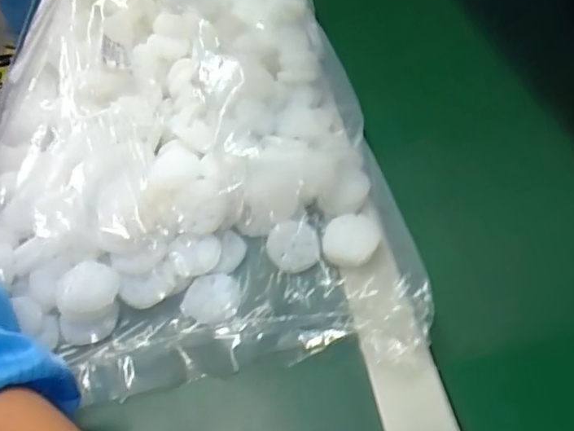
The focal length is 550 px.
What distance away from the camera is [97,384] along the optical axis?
0.343 m

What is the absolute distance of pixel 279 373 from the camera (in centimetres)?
34.9

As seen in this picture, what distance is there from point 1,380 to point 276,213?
20.6 centimetres

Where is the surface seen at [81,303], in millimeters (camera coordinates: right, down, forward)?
(-137, 58, 371)

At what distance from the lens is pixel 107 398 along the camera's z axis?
1.122 feet

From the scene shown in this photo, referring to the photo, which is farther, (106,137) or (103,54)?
(103,54)

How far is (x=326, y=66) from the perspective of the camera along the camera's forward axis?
0.517 metres

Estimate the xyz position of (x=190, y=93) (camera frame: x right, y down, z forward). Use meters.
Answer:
(-0.085, -0.106, 0.474)

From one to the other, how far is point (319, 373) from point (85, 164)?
0.705 feet

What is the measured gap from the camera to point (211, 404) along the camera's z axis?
348 mm

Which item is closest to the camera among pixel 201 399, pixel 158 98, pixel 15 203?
pixel 201 399

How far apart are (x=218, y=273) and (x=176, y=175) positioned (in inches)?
3.18

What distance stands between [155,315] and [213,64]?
200mm

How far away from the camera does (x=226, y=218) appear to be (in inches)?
15.98

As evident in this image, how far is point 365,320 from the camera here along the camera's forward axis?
0.344 metres

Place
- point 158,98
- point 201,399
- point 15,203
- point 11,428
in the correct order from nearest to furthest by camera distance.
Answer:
point 11,428 → point 201,399 → point 15,203 → point 158,98

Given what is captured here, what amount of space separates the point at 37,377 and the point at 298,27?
378 millimetres

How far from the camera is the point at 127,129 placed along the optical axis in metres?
0.413

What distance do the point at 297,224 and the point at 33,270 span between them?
0.186 meters

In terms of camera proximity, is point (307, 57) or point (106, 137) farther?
point (307, 57)

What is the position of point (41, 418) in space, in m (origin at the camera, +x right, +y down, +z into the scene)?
(-0.114, 0.094, 0.261)

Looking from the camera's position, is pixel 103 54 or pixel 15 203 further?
pixel 103 54

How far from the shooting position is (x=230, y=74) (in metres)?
0.423
